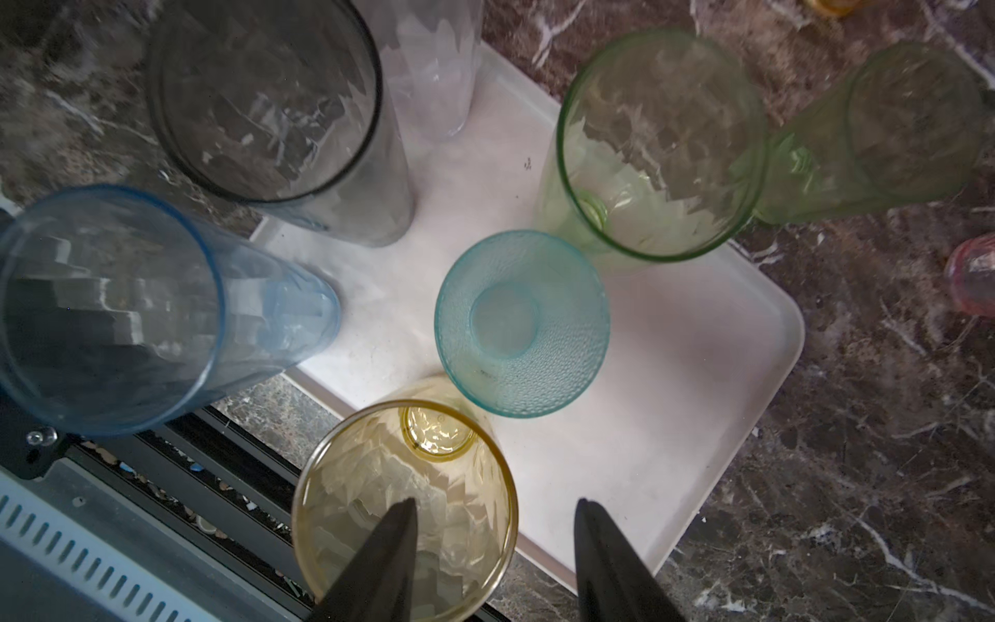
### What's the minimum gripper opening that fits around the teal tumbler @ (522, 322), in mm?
I'd estimate 78 mm.

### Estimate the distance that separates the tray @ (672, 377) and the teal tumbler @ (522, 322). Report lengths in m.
0.182 m or so.

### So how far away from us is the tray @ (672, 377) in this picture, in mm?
I'd say 277 mm.

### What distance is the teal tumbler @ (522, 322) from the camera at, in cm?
The teal tumbler @ (522, 322) sits about 15.5 cm away.

